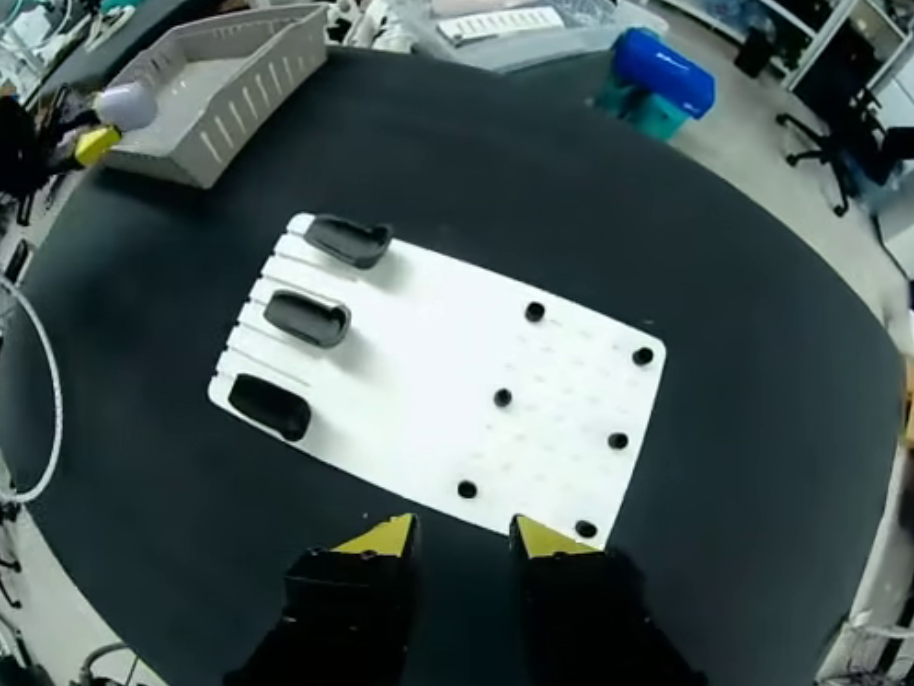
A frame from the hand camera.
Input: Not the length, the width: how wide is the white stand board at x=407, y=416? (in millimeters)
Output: 158 mm
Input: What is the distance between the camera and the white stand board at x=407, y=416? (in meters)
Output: 0.240 m
